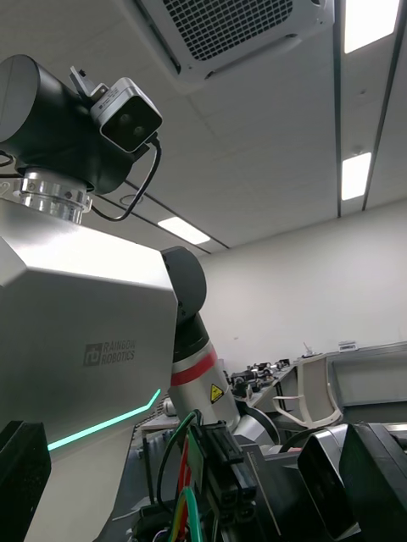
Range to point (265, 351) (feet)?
Close to 17.3 ft.

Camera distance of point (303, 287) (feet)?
That's 17.2 ft.

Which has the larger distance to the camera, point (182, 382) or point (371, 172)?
Point (371, 172) lies farther out.

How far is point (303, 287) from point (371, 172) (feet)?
Approximately 6.6 ft.

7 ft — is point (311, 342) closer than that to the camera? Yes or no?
no

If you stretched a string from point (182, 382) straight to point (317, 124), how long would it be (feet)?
9.8 ft

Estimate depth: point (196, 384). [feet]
I'd say 1.4 ft.

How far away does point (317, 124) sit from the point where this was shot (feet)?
It's roughly 9.3 ft from the lens.

